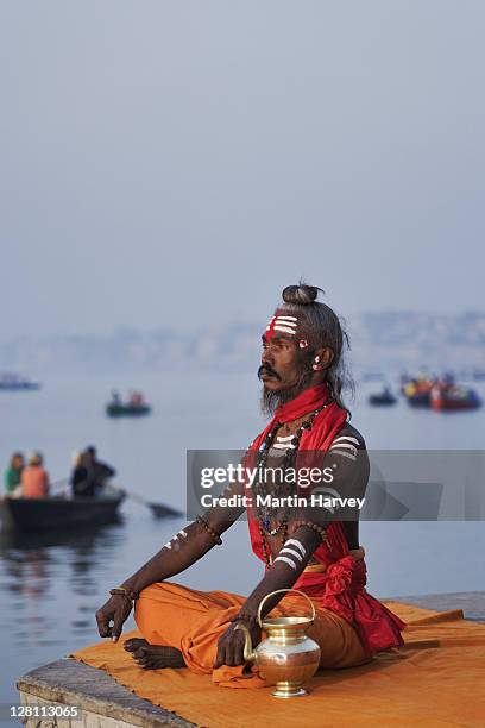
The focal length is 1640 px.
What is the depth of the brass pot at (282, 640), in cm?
464.1
